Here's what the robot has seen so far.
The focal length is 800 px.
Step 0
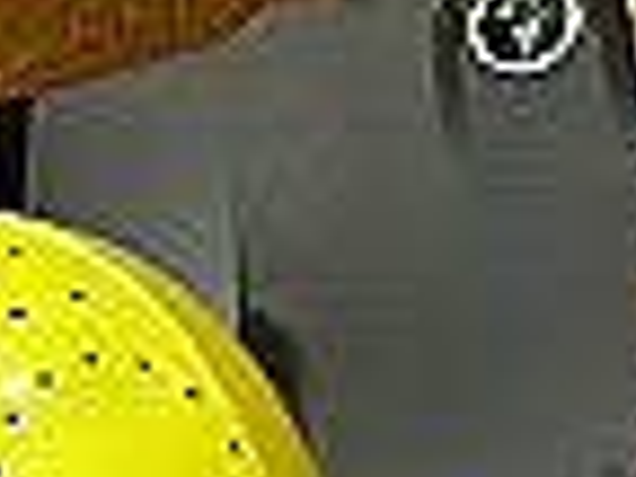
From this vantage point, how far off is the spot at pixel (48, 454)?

162 millimeters.

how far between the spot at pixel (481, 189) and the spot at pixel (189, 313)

321 millimeters.

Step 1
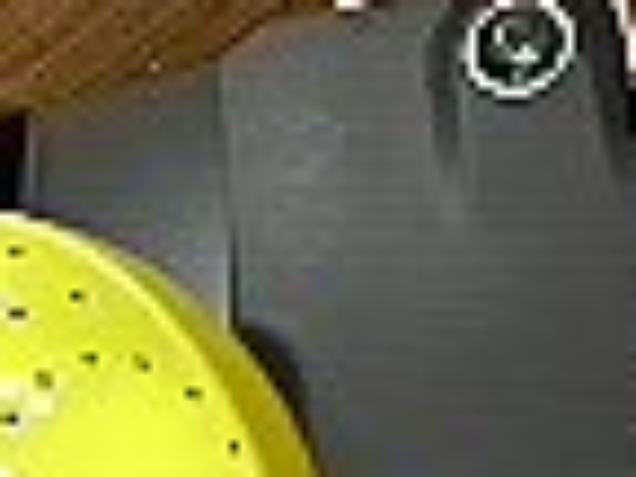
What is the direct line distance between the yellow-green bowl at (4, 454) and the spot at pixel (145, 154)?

423 millimeters.

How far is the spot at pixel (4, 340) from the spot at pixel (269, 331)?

298 millimeters.

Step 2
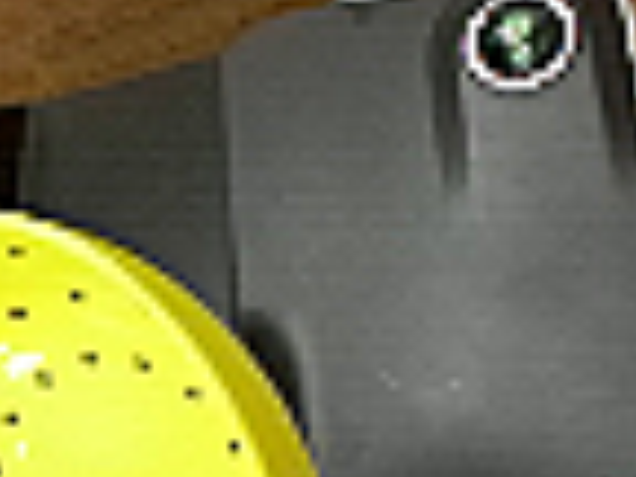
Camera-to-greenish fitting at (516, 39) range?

447 millimeters.

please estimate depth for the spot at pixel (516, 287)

427 millimeters.

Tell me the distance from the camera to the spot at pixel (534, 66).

443 millimeters.

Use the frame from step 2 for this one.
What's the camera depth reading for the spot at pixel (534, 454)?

409 millimeters.

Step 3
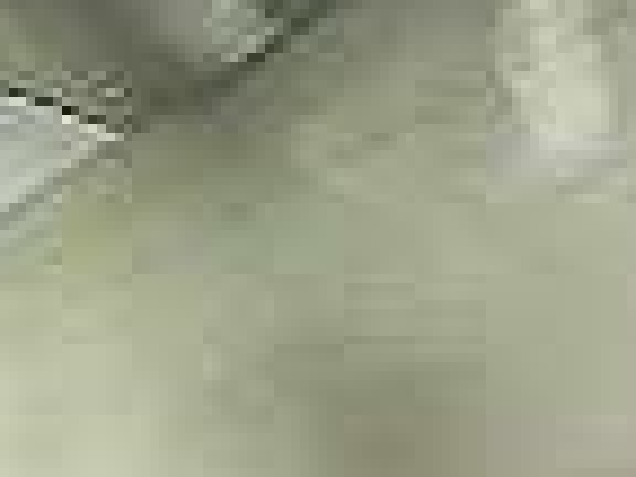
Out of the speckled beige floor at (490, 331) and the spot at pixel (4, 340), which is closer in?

The speckled beige floor at (490, 331).

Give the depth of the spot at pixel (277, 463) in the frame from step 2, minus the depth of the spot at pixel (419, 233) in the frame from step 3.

-603 millimeters.

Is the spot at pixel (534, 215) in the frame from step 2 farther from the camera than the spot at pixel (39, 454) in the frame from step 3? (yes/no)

No.

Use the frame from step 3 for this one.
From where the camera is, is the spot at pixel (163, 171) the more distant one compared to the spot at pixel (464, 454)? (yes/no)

Yes.

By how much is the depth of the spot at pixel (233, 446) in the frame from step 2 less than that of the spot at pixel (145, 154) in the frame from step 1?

417 millimeters.

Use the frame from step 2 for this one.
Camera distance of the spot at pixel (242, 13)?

761 millimeters.

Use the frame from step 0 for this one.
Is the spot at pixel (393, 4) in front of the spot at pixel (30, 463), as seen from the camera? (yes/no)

No.

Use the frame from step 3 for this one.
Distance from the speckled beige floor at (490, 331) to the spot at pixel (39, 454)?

552 millimeters.

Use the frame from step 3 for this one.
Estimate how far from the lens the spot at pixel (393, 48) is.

766 millimeters.

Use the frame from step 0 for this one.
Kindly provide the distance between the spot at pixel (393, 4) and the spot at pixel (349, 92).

55 millimeters.

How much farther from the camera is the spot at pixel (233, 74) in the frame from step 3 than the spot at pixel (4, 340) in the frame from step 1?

677 millimeters.

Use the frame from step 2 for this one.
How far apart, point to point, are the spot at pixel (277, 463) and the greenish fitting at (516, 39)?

356 millimeters.

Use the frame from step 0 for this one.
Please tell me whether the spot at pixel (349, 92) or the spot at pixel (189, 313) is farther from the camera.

The spot at pixel (349, 92).

